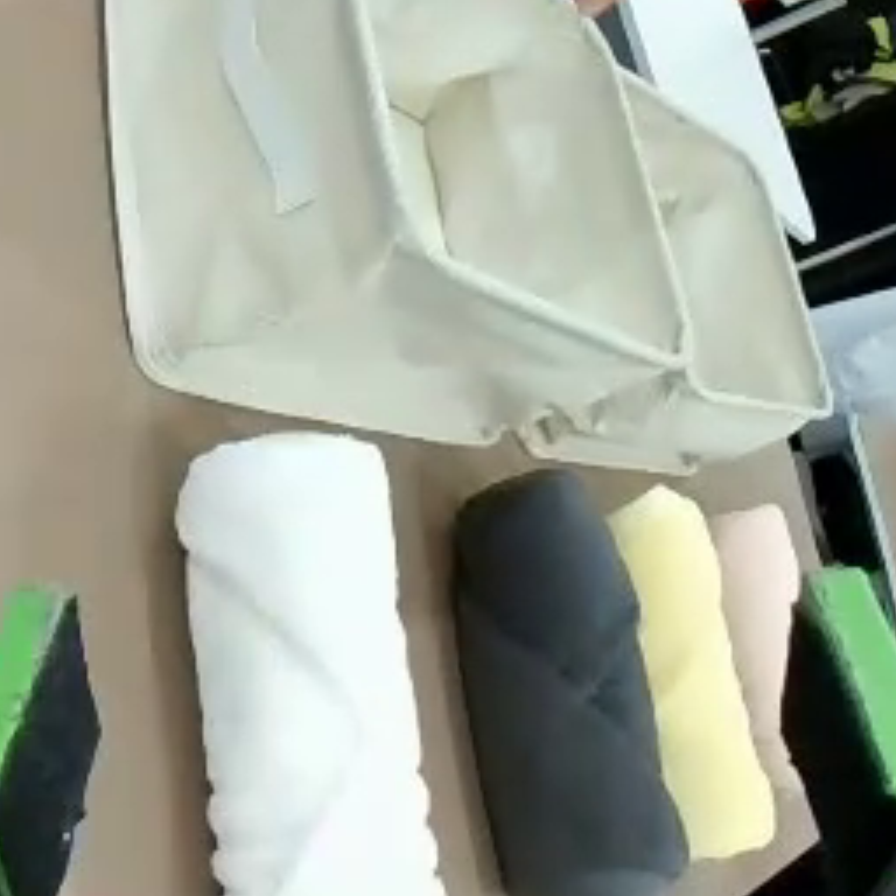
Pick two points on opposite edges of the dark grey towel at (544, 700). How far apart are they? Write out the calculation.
Real size ≈ 8.6 cm
Endpoints: (470, 716), (645, 680)
Apparent size = √((645 - 470)² + (716 - 680)²) = 179 px
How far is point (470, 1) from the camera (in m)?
0.677
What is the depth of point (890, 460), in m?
2.160
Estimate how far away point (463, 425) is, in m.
0.672
